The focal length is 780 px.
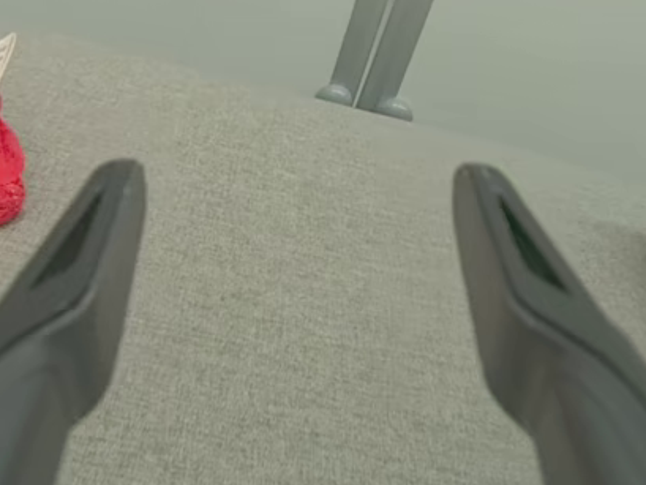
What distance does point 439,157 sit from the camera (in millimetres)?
455

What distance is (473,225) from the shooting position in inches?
3.82

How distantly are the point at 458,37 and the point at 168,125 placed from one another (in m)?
0.49

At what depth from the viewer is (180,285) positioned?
296 millimetres

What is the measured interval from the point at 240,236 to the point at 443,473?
4.93 inches

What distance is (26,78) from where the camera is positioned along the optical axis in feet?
1.28

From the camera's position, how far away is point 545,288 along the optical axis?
83mm

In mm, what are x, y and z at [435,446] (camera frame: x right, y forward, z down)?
(37, 273, 68)

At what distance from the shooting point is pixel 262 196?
0.36 metres

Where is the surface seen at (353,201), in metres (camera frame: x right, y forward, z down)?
(0.015, 0.379, -0.021)

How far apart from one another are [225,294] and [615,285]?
0.645ft

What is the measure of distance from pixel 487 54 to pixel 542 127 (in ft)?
0.37

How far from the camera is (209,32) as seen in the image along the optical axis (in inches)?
30.71

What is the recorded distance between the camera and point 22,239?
0.29 m

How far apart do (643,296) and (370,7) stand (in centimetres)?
48.2

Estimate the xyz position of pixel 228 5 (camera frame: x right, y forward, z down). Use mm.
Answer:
(-96, 764, -244)

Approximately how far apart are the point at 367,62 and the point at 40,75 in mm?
469

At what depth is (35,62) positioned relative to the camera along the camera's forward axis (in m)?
0.41
